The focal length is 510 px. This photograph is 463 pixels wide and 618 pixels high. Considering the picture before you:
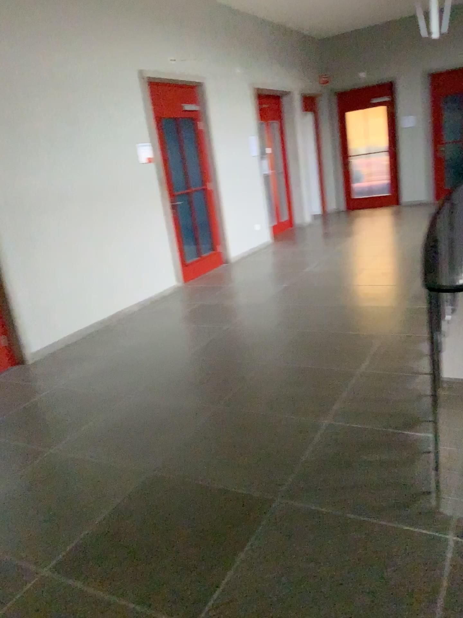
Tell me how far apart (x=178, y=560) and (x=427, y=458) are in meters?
1.17

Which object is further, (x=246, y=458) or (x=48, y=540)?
(x=246, y=458)

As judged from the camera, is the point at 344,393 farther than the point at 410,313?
No

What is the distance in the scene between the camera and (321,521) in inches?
79.4

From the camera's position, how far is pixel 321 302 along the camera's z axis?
4848 mm

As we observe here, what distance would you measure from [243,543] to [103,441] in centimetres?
119

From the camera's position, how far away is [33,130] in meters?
4.48

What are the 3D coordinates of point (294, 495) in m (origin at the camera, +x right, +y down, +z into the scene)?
(0.27, 0.83, 2.20)

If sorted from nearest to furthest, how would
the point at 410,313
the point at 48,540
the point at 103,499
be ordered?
the point at 48,540, the point at 103,499, the point at 410,313

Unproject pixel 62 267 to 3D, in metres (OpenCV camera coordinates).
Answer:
(-1.55, -0.32, 4.76)

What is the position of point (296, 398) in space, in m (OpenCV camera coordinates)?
(0.39, 0.57, 3.05)

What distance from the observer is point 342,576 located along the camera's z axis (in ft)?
5.73

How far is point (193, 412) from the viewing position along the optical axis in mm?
3053

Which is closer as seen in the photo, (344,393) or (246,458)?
(246,458)

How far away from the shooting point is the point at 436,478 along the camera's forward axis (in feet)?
7.15

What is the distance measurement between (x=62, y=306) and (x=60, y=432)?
76.6 inches

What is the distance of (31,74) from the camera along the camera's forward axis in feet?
14.7

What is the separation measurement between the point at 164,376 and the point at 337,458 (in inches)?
62.6

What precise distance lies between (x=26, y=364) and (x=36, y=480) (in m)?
1.91

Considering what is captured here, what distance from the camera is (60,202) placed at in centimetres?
473

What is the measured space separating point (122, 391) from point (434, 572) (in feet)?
7.56

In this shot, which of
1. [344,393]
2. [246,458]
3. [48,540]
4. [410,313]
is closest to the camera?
[48,540]

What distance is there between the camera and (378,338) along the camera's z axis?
3.78 m
